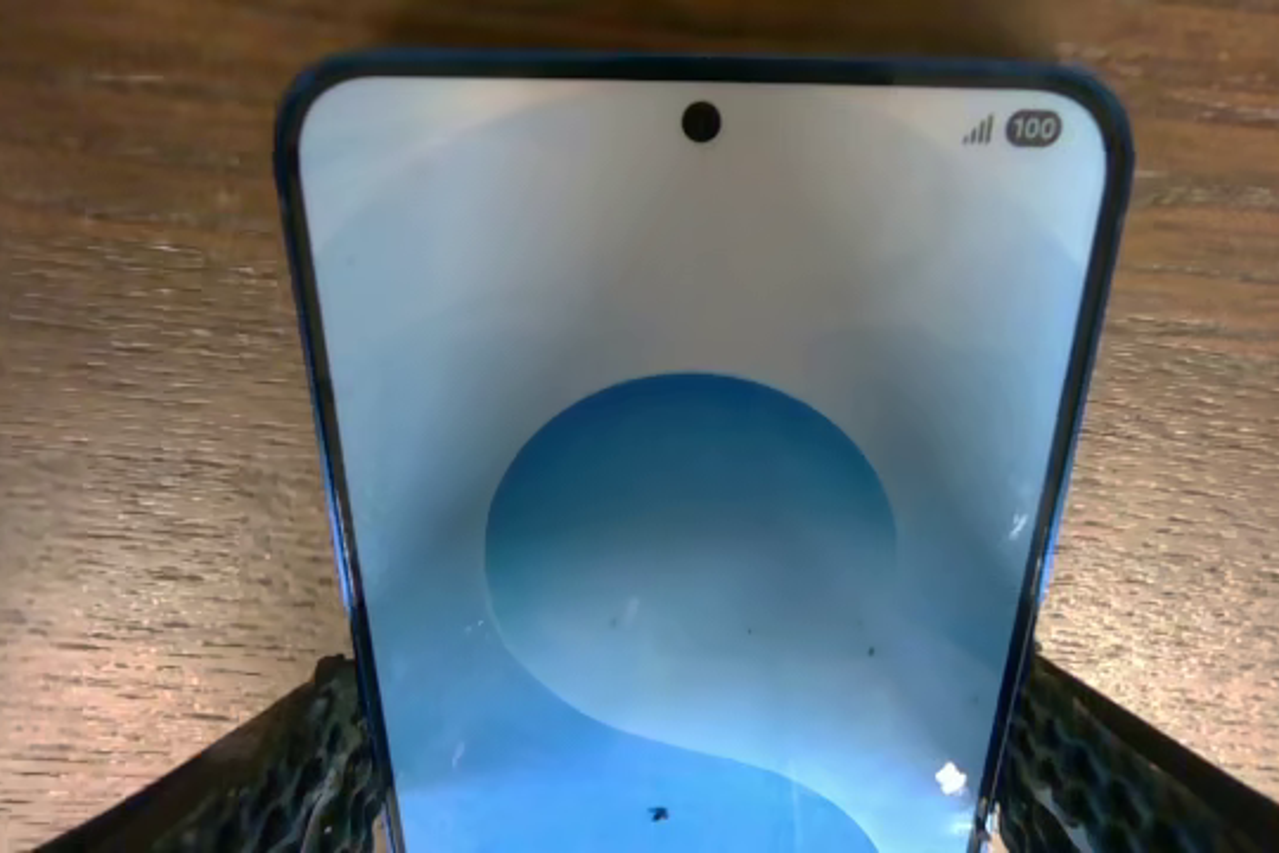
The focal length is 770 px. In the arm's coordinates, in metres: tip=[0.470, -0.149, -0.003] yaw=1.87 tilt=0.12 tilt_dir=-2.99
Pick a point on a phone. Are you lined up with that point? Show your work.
Phone: pixel (702, 287)
Where the gripper would land: (687, 700)
Gap right in the picture: about 0.001 m
Gap up in the picture: about 0.053 m
Picture right, in the arm's axes = (cos(yaw), sin(yaw)) = (cos(1.87), sin(1.87)) = (-0.295, 0.956)
Picture up, in the arm's axes = (-sin(yaw), cos(yaw)) = (-0.956, -0.295)
Move = gap right * picture right + gap up * picture up = 0.001 * (-0.295, 0.956) + 0.053 * (-0.956, -0.295) = (-0.051, -0.015) m
Goal = tip + move = (0.470, -0.149) + (-0.051, -0.015) = (0.419, -0.164) m
Distance to move = sqrt((-0.051)^2 + (-0.015)^2) = 0.053 m
Lined up (within 0.02 m)? 0.053 >= 0.02, so no
